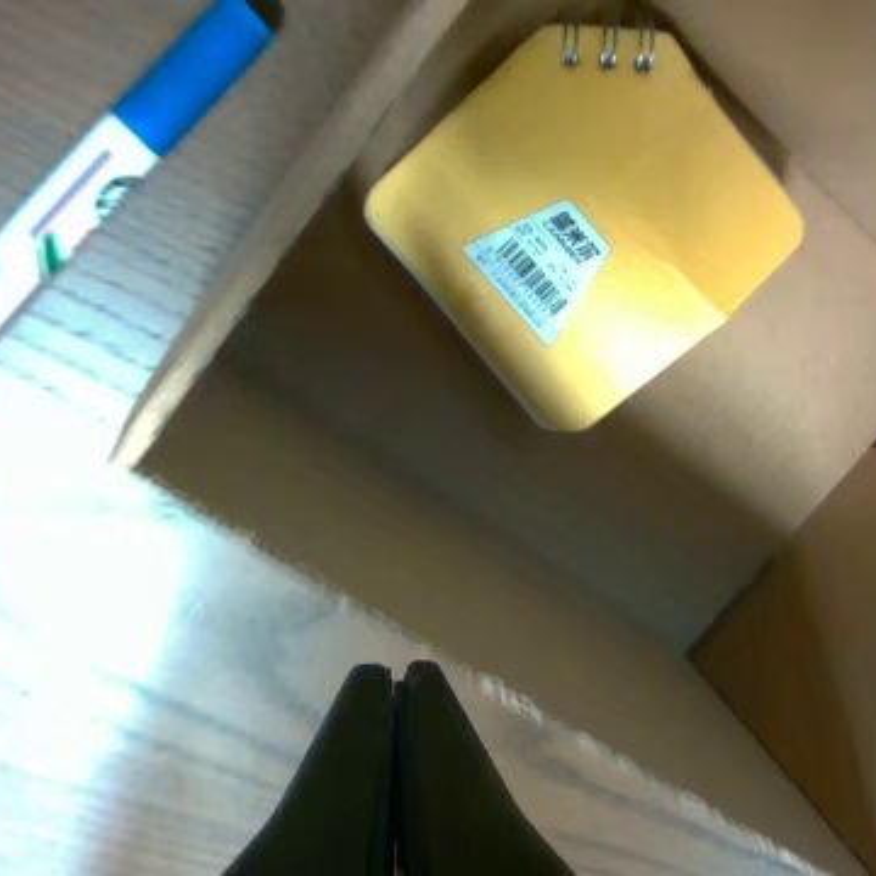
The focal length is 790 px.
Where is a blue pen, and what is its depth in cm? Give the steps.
Pixel: (215, 52)
Endpoints: (38, 190), (86, 234)
Apparent size = √((86 − 38)² + (234 − 190)²) = 65 px
True size ≈ 1.4 cm
Distance from the camera = focal length × true size ÷ apparent size = 790 × 1.4 ÷ 65 = 17.0 cm
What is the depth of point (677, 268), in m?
0.188
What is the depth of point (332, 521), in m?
0.153
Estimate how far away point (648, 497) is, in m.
0.237
